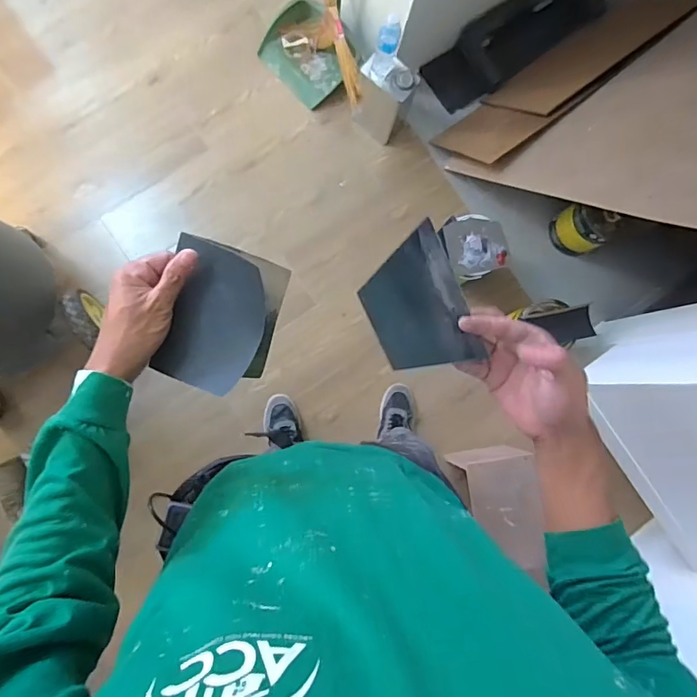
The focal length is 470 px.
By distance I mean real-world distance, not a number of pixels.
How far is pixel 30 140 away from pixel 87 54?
32.0cm

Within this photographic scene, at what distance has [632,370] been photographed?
1297 millimetres

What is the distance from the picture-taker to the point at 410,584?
32.2 centimetres

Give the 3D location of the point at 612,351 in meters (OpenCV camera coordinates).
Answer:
(0.739, 0.009, 1.325)

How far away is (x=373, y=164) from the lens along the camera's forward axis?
1479 mm

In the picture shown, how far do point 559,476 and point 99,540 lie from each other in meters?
0.420

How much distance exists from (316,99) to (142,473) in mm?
1250

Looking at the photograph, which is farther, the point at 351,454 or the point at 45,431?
the point at 351,454

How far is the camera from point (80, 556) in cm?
38.4

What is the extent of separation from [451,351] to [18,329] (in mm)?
1221

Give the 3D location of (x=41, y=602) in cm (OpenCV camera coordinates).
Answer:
(-23.0, 19.1, 35.4)

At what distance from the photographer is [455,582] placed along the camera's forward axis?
32.7cm

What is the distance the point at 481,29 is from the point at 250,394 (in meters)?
1.345

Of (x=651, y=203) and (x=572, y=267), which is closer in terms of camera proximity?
(x=651, y=203)

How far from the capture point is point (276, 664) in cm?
24.1

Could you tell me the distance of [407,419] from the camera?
1415 millimetres

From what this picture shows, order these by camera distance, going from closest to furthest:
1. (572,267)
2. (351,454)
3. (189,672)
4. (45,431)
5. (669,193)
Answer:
(189,672)
(45,431)
(351,454)
(669,193)
(572,267)

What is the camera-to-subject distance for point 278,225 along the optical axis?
1493 mm

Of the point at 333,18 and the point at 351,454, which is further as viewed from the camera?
the point at 333,18

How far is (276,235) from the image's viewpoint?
149.7cm

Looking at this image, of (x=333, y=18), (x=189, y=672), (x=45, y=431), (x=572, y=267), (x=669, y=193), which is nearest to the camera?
(x=189, y=672)

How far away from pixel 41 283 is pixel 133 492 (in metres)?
0.609

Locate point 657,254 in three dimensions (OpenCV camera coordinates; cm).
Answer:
(85.9, -26.2, 131.2)
